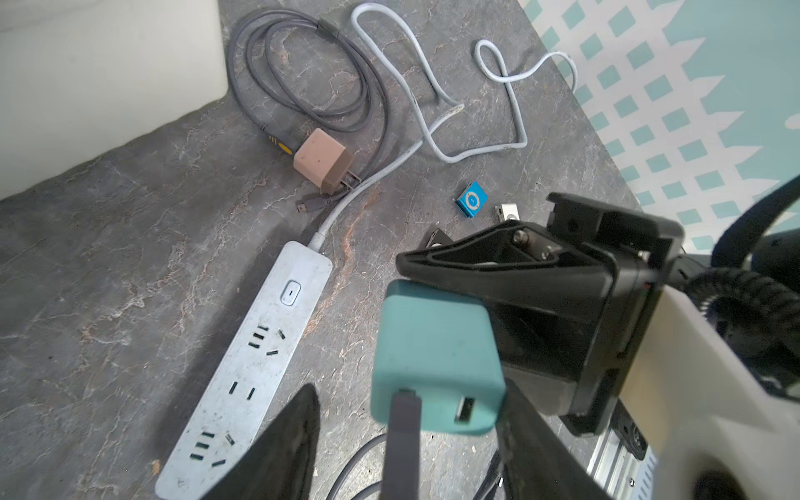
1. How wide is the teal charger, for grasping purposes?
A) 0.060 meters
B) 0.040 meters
B)
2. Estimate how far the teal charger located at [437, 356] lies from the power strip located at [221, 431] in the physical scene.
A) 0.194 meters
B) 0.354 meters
A)
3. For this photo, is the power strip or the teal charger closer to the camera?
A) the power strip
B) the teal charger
B)
